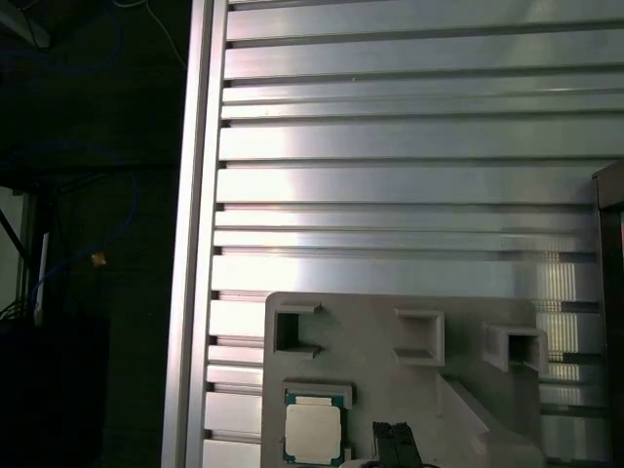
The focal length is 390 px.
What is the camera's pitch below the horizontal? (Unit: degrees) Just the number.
81
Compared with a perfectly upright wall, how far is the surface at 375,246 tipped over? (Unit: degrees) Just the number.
90
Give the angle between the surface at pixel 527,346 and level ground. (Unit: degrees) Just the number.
82
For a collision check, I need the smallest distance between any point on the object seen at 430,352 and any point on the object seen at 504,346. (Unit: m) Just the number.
0.037
